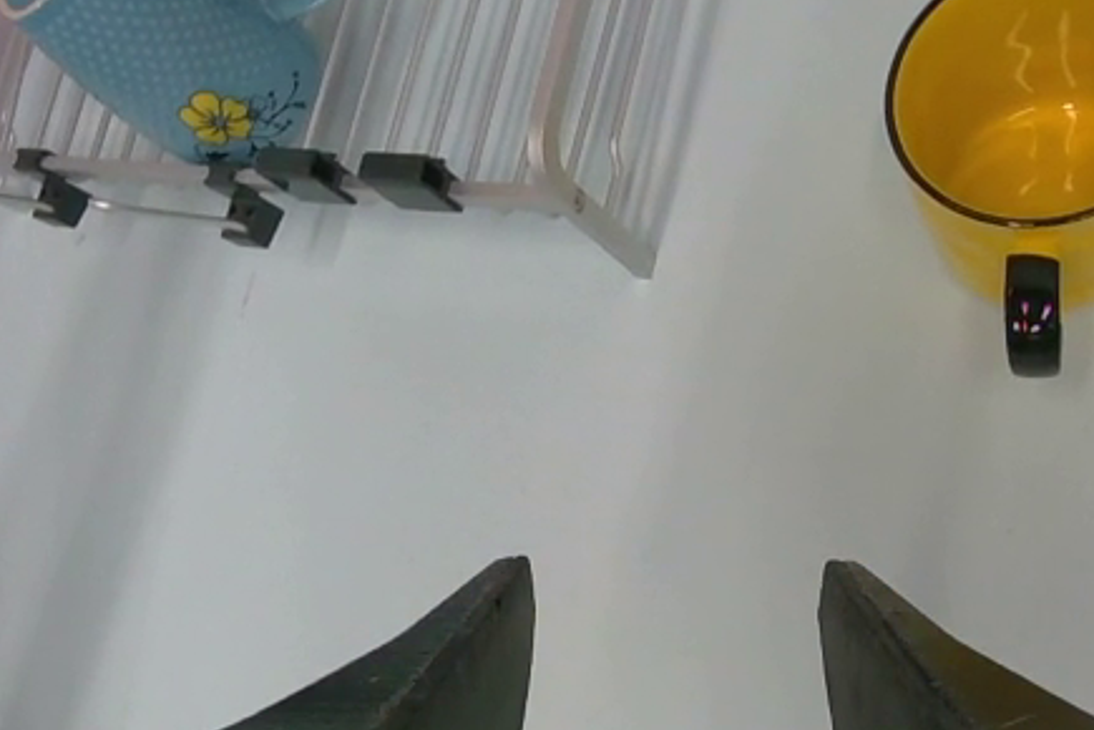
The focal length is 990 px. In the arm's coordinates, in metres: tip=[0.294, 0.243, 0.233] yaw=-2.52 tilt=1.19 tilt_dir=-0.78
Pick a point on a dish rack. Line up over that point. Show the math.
Dish rack: pixel (511, 36)
Going straight down, the gripper lands at: (921, 667)
Gap right in the image ~ -0.164 m
Gap up in the image ~ 0.290 m
Image right, in the arm's axes = (cos(yaw), sin(yaw)) = (cos(-2.52), sin(-2.52)) = (-0.813, -0.582)
Image up, in the arm's axes = (-sin(yaw), cos(yaw)) = (0.582, -0.813)
Move = gap right * image right + gap up * image up = -0.164 * (-0.813, -0.582) + 0.290 * (0.582, -0.813) = (0.302, -0.140) m
Goal = tip + move = (0.294, 0.243) + (0.302, -0.140) = (0.596, 0.103) m
Length of the move = sqrt(0.302**2 + (-0.140)**2) = 0.333 m
Lined up before the move (within 0.02 m)? 0.333 >= 0.02, so no
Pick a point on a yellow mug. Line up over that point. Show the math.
Yellow mug: pixel (1049, 96)
Going straight down, the gripper lands at: (921, 667)
Gap right in the image ~ 0.061 m
Gap up in the image ~ 0.189 m
Image right, in the arm's axes = (cos(yaw), sin(yaw)) = (cos(-2.52), sin(-2.52)) = (-0.813, -0.582)
Image up, in the arm's axes = (-sin(yaw), cos(yaw)) = (0.582, -0.813)
Move = gap right * image right + gap up * image up = 0.061 * (-0.813, -0.582) + 0.189 * (0.582, -0.813) = (0.060, -0.189) m
Goal = tip + move = (0.294, 0.243) + (0.060, -0.189) = (0.354, 0.054) m
Length of the move = sqrt(0.060**2 + (-0.189)**2) = 0.198 m
Lined up before the move (within 0.02 m)? 0.198 >= 0.02, so no
